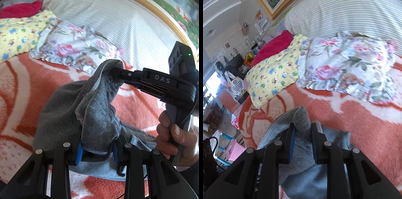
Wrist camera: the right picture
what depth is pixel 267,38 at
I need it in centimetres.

117.2 centimetres.

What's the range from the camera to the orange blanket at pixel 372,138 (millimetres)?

174 millimetres.

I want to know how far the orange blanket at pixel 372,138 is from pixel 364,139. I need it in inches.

0.9 inches.

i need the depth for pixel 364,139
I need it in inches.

7.2 inches.

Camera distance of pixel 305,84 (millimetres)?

442 millimetres.

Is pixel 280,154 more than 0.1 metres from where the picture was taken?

No.

